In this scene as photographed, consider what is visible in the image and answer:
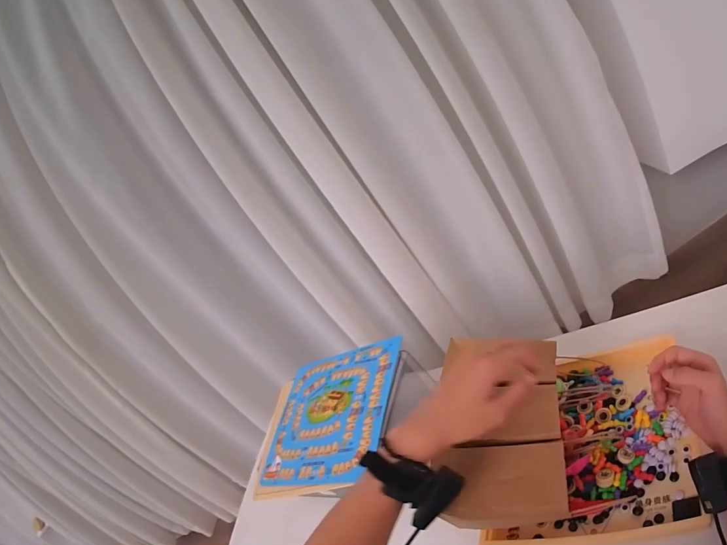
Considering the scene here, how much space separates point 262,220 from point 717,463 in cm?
98.5

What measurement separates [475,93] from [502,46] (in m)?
0.136

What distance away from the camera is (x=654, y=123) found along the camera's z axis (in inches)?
35.94

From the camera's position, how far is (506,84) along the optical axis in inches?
31.87

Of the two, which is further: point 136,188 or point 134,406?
point 134,406

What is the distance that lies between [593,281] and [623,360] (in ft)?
1.930

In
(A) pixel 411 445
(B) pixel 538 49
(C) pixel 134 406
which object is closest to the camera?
(A) pixel 411 445

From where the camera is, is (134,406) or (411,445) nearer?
(411,445)

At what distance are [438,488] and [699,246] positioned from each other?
172.0 centimetres

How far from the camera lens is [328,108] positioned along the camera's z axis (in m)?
0.849

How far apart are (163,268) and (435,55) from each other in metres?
0.900

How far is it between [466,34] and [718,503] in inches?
37.42

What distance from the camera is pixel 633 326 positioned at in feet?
1.746

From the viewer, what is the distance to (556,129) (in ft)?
2.773

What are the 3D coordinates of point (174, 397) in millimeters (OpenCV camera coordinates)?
(-680, 397, 1245)

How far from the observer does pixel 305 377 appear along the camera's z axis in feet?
2.715

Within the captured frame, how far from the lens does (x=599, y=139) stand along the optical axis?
0.840 meters

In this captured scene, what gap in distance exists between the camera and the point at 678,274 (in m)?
1.399

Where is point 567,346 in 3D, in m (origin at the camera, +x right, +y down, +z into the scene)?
(0.328, 0.119, 0.586)

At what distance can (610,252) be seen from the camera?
96.7 centimetres

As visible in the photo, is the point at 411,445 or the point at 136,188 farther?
the point at 136,188

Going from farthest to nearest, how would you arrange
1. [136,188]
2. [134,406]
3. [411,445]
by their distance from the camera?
[134,406]
[136,188]
[411,445]

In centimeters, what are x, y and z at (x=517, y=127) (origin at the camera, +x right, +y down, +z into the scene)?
(33.9, -34.7, 84.7)
